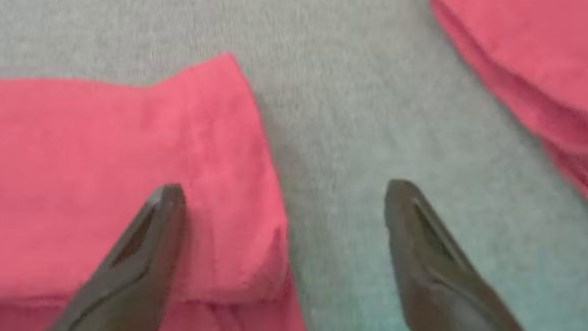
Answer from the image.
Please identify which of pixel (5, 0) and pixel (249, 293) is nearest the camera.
Pixel (249, 293)
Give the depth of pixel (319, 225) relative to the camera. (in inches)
5.0 in
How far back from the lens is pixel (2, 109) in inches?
5.0 in
